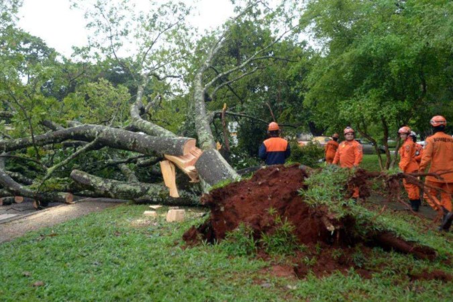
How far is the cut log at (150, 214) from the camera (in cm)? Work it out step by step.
Edge pixels: (143, 212), (157, 214)
True size ≈ 24.2 cm
Size in the image = √((157 - 143)² + (214 - 212)²) = 14 px
Focal length ≈ 370 px
Depth = focal length · true size / size in the image = 370 · 24.2 / 14 = 639.6 cm
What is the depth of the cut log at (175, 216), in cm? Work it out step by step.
Edge pixels: (166, 215), (185, 215)
True size ≈ 30.9 cm
Size in the image = 185 - 166 = 19 px
Depth = focal length · true size / size in the image = 370 · 30.9 / 19 = 601.7 cm
